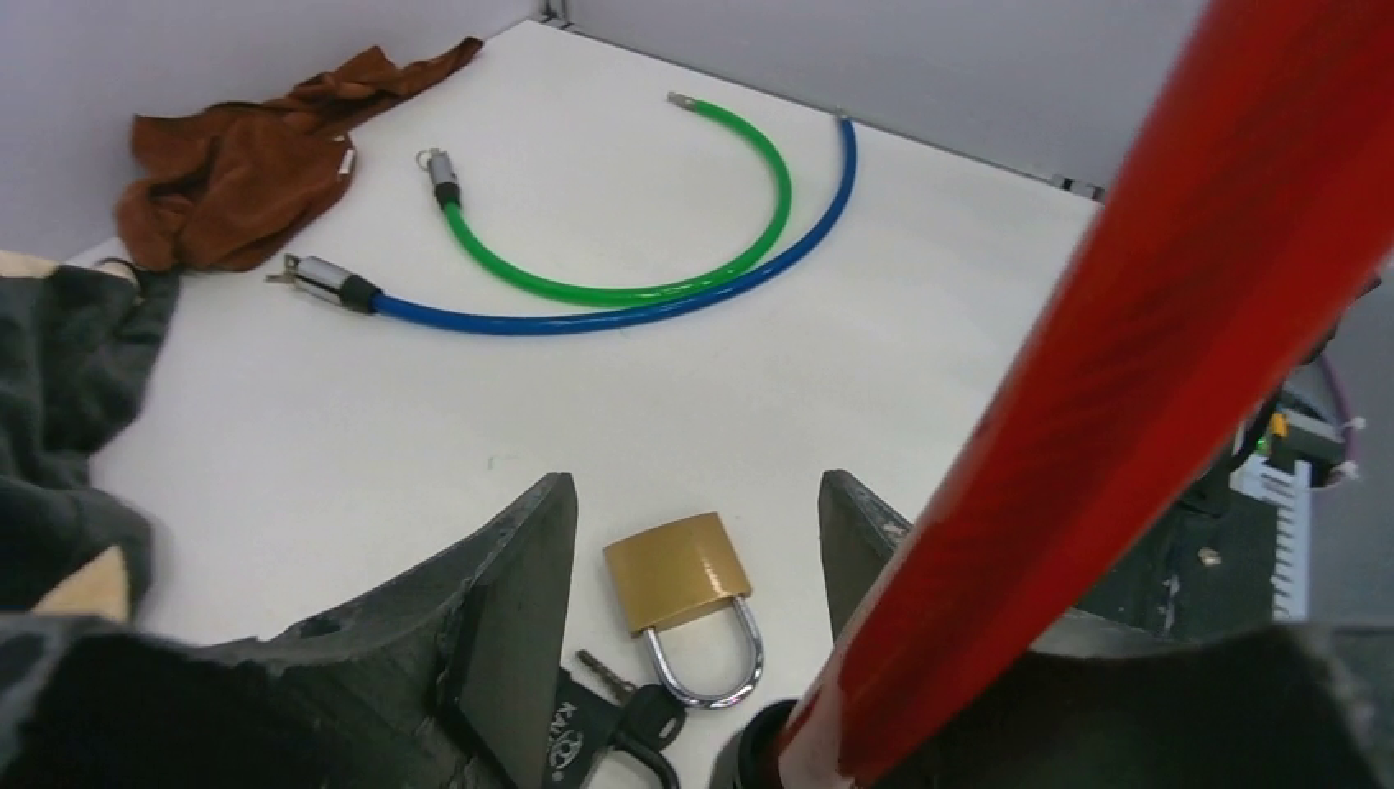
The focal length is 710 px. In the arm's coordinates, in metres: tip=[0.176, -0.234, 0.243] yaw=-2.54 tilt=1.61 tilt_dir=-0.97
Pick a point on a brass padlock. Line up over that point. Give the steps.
Brass padlock: at (674, 566)
Spot straight below the gripper: (700, 776)
Offset right in the image: about -0.014 m
Offset up in the image: about 0.097 m
Image right, in the arm's axes = (cos(yaw), sin(yaw)) = (cos(-2.54), sin(-2.54)) = (-0.824, -0.566)
Image up, in the arm's axes = (-sin(yaw), cos(yaw)) = (0.566, -0.824)
Move = offset right * image right + offset up * image up = -0.014 * (-0.824, -0.566) + 0.097 * (0.566, -0.824) = (0.066, -0.072) m
Goal = tip + move = (0.176, -0.234) + (0.066, -0.072) = (0.242, -0.306) m
Distance to move = sqrt(0.066^2 + (-0.072)^2) = 0.098 m
Lined up before the move (within 0.02 m)? 0.098 >= 0.02, so no
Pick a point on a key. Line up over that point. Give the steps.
Key: at (651, 710)
Spot straight below the gripper: (700, 776)
Offset right in the image: about -0.024 m
Offset up in the image: about 0.027 m
Image right, in the arm's axes = (cos(yaw), sin(yaw)) = (cos(-2.54), sin(-2.54)) = (-0.824, -0.566)
Image up, in the arm's axes = (-sin(yaw), cos(yaw)) = (0.566, -0.824)
Move = offset right * image right + offset up * image up = -0.024 * (-0.824, -0.566) + 0.027 * (0.566, -0.824) = (0.035, -0.009) m
Goal = tip + move = (0.176, -0.234) + (0.035, -0.009) = (0.211, -0.243) m
Distance to move = sqrt(0.035^2 + (-0.009)^2) = 0.036 m
Lined up before the move (within 0.02 m)? 0.036 >= 0.02, so no
